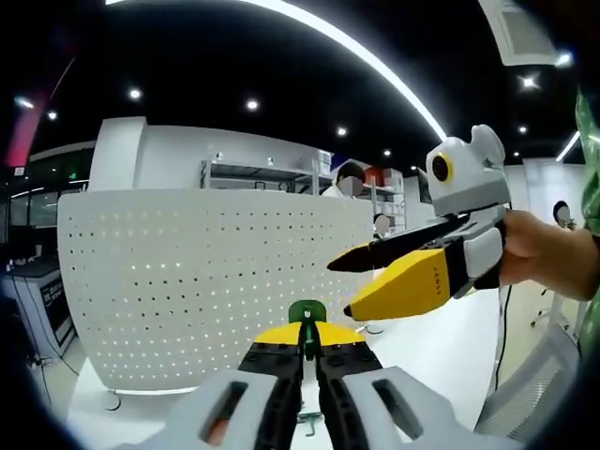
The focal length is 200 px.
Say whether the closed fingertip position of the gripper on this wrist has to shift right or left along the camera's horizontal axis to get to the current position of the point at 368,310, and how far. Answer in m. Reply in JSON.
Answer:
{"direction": "right", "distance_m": 0.034}

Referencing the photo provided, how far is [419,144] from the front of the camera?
3772 millimetres

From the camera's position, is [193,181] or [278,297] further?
[193,181]

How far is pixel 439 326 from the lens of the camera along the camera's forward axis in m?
0.43

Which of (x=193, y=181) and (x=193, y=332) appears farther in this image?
(x=193, y=181)

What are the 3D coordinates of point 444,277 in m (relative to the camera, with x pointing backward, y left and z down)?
(-0.077, -0.068, 0.023)

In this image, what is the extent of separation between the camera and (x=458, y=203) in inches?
4.95

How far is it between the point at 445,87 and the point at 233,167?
127.58 inches

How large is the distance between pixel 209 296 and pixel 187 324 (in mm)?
65

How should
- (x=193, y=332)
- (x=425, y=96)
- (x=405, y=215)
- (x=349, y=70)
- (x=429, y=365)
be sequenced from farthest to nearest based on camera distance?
(x=405, y=215), (x=425, y=96), (x=349, y=70), (x=429, y=365), (x=193, y=332)

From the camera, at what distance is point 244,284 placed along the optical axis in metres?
0.32

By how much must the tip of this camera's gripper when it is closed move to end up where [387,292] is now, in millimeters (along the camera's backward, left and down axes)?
(39, -42, -21)

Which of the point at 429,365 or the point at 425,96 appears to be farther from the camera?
the point at 425,96

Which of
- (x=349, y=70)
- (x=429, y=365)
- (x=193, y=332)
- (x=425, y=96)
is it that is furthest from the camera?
(x=425, y=96)

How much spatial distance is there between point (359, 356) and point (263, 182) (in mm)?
3133

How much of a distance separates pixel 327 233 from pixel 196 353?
1.175ft

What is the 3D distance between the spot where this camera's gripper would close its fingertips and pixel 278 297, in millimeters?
249

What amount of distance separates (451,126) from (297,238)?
422.6 cm

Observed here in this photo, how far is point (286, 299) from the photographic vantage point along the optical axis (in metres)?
0.37

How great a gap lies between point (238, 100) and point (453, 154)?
3.01 m

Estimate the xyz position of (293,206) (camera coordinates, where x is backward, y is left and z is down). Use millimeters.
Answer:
(-377, 21, -43)

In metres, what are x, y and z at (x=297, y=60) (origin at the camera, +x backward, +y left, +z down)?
(-1.715, 0.083, -1.998)

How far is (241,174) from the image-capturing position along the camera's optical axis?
258.5 cm

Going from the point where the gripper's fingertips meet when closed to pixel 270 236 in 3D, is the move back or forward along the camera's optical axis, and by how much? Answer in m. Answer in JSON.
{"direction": "forward", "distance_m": 0.224}

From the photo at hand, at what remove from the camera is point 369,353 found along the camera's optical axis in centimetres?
6.7

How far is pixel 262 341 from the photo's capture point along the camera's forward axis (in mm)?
83

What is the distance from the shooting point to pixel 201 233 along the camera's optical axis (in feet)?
0.91
